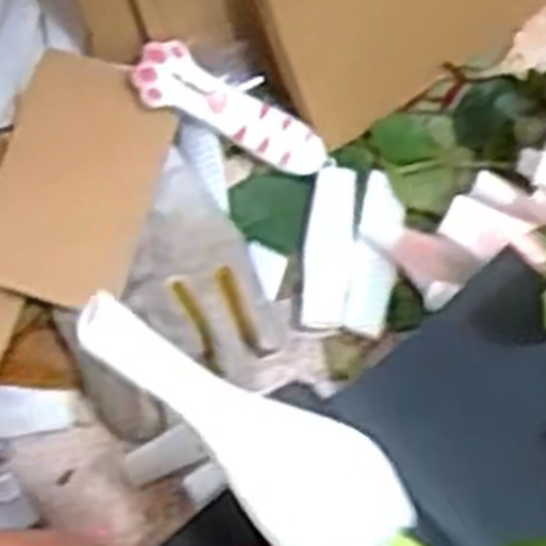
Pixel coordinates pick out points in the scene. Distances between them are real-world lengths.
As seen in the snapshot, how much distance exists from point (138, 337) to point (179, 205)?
371 mm

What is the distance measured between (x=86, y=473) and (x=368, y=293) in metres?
0.174

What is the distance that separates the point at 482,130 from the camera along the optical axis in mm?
666

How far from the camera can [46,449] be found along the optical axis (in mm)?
587

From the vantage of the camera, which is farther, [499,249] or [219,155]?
[219,155]

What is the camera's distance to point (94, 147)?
0.624 m

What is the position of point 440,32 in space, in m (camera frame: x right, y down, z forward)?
(0.092, -0.132, 0.659)

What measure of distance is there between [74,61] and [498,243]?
249 mm

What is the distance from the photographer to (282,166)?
642 mm

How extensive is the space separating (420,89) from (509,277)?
6.58 inches

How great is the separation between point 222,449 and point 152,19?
0.425 meters

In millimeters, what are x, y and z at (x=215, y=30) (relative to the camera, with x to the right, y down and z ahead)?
(-31, -131, 644)

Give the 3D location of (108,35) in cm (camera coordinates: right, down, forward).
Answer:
(-9.0, -13.0, 65.0)

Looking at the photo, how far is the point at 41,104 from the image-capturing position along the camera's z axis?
62.7 cm

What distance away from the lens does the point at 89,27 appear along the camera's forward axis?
0.647 metres

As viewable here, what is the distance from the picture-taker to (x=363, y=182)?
641 millimetres

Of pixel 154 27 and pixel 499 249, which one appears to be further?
pixel 154 27

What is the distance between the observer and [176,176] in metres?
0.627

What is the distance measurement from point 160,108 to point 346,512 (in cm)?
39.9

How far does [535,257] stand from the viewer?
0.536 metres
